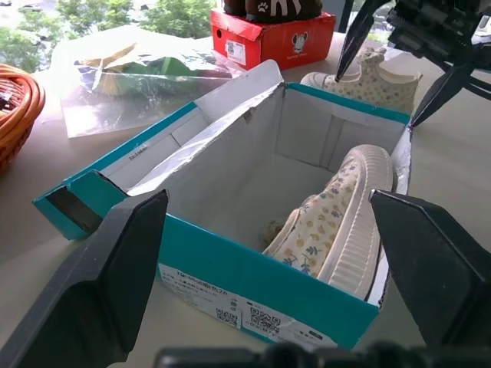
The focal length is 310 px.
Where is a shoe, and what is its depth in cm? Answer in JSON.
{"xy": [327, 239], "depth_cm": 18.7}
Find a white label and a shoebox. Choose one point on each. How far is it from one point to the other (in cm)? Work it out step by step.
White label: at (235, 50), depth ≈ 46.8 cm
Shoebox: at (301, 42), depth ≈ 48.4 cm
Gap in the image plane ≈ 10.5 cm
Depth gap = 48.4 − 46.8 = 1.6 cm
Distance = √(gap in the image plane² + depth gap²) = √(10.5² + 1.6²) = 10.6 cm
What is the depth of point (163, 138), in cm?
31.6
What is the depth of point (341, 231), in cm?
19.0
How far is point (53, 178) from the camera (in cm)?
29.4
